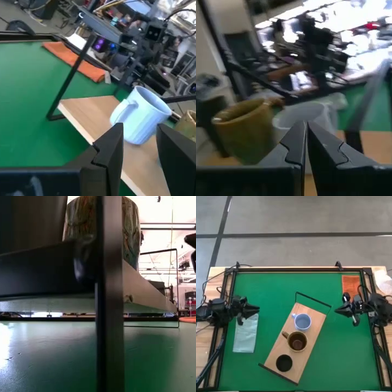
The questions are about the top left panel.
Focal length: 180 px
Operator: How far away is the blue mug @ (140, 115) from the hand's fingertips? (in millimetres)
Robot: 202 millimeters.
